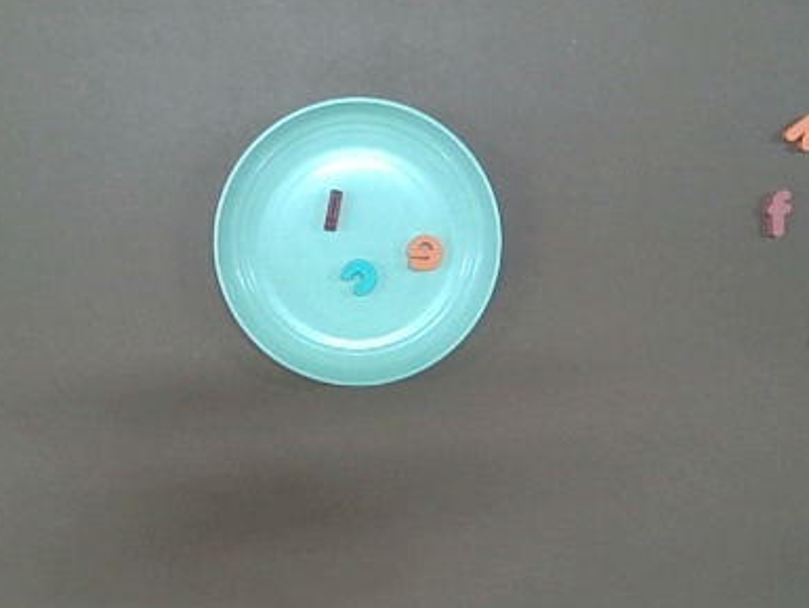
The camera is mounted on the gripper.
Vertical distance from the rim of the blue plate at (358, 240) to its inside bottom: 2cm
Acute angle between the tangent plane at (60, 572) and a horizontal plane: 0 degrees
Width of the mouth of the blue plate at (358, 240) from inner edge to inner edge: 19cm
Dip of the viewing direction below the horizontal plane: 80 degrees
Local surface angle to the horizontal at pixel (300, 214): 1 degree
